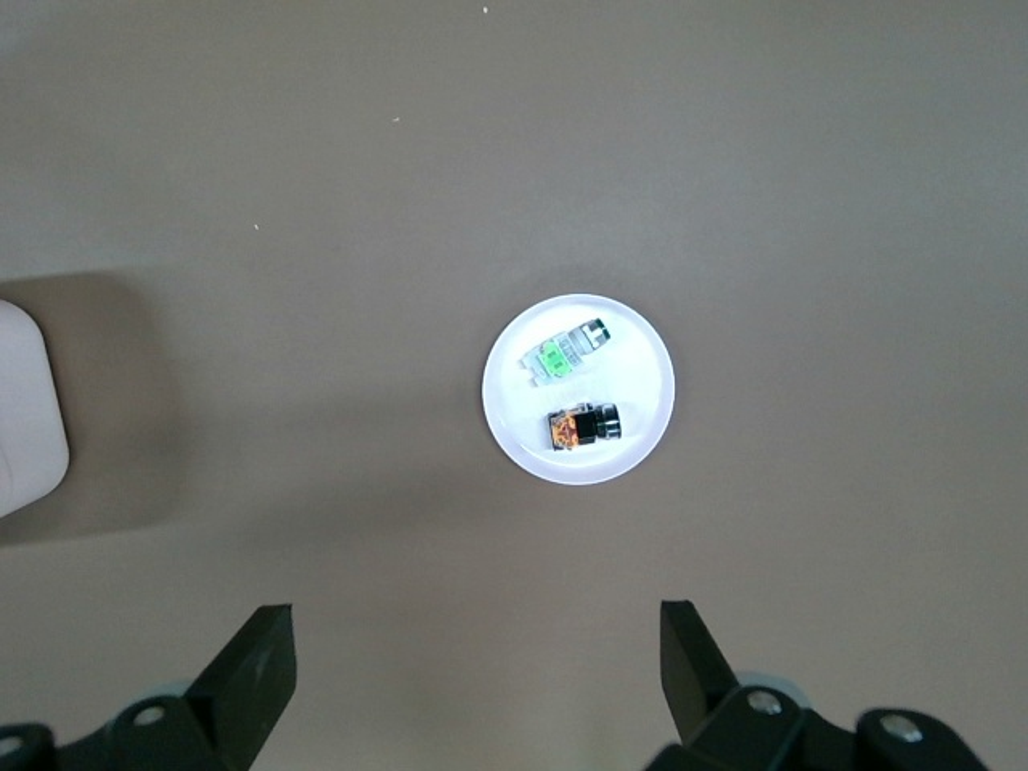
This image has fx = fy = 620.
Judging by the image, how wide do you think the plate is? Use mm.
Best guess: 185 millimetres.

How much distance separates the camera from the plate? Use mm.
Roughly 612 millimetres.

